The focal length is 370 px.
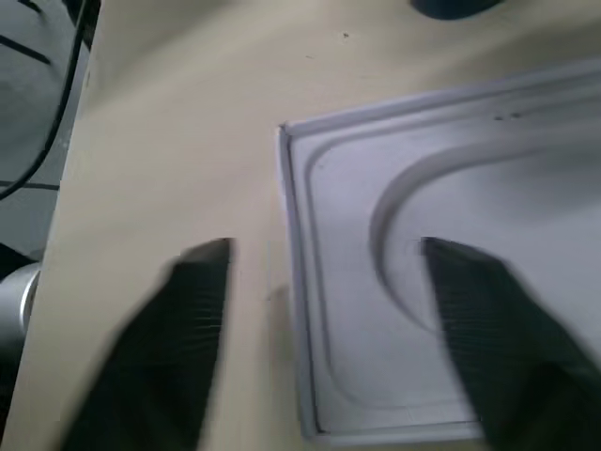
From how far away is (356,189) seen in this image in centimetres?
12.3

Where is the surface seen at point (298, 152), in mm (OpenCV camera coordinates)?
(1, -26, 135)

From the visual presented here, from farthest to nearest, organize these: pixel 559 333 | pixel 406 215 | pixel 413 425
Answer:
pixel 406 215
pixel 413 425
pixel 559 333

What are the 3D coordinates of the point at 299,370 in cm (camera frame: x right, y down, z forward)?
(0.1, 4.0, 10.1)

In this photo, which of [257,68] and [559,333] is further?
[257,68]

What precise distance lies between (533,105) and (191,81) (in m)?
0.15

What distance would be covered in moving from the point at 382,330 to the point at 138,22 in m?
0.22

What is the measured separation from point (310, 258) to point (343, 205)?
0.02 meters

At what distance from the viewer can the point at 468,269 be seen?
7.7 centimetres

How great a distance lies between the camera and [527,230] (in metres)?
0.11

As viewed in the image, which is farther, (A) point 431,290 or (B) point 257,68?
(B) point 257,68

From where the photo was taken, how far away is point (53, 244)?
16.1 cm

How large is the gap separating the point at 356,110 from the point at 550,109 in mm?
65

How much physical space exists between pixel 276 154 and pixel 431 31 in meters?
0.09

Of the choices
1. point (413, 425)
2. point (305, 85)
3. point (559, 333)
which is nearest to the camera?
point (559, 333)

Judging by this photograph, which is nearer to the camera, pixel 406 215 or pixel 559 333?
pixel 559 333

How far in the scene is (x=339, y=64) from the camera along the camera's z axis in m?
0.16

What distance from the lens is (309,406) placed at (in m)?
0.10

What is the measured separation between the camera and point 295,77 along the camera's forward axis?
0.541ft

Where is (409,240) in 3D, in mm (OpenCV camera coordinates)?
(35, 5, 113)

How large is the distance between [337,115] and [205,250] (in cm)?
7.8

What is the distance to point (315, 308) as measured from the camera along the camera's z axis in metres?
0.11

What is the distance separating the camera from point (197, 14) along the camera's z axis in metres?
0.21
